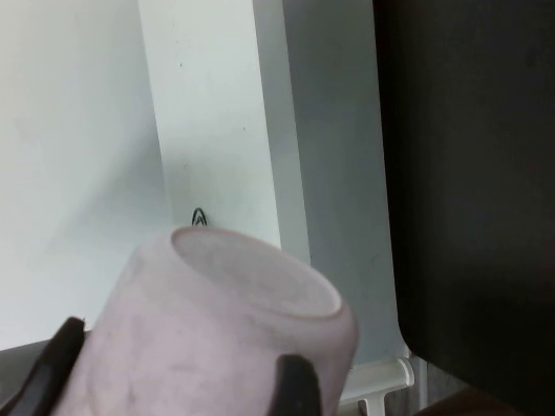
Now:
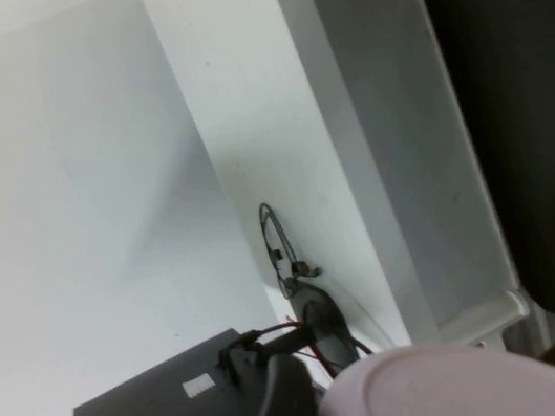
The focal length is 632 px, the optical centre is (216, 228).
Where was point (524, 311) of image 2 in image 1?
[409, 381]
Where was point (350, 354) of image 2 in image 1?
hidden
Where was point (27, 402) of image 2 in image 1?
out of view
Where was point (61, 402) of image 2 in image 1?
out of view
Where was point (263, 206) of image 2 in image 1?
[198, 211]
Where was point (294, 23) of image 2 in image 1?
[264, 45]
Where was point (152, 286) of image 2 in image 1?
[73, 266]
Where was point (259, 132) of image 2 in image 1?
[211, 139]
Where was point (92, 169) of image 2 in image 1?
[46, 138]
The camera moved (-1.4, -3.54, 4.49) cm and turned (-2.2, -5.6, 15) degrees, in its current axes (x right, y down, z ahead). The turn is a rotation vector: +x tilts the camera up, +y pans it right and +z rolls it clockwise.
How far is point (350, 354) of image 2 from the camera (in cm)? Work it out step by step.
Match in image 1: hidden, so can't triangulate
Depth ≈ 78.0 cm
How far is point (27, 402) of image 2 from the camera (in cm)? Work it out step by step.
Match in image 1: out of view, so can't triangulate
Depth ≈ 125.7 cm
